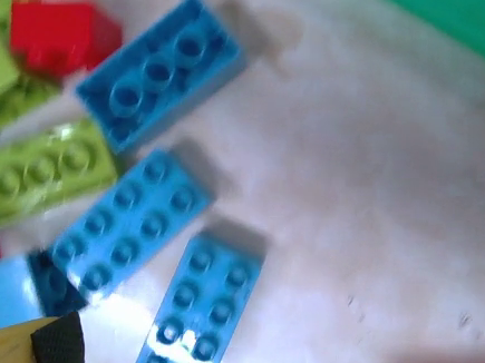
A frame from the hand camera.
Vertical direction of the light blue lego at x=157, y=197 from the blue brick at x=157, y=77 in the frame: down
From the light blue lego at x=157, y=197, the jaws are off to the right as seen in the photo.
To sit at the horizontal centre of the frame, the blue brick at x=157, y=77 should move right.
